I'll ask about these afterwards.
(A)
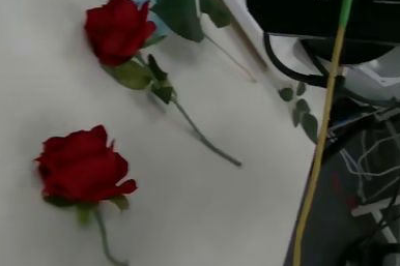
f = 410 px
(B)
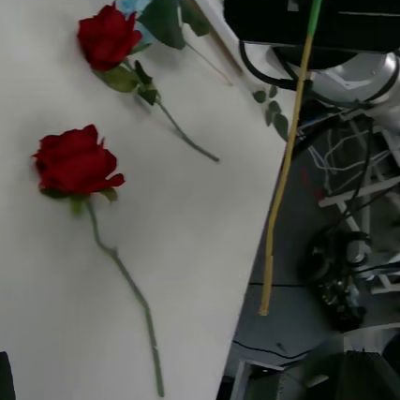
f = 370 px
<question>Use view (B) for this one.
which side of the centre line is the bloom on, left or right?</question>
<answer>left</answer>
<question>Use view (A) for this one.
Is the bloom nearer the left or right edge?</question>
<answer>left</answer>
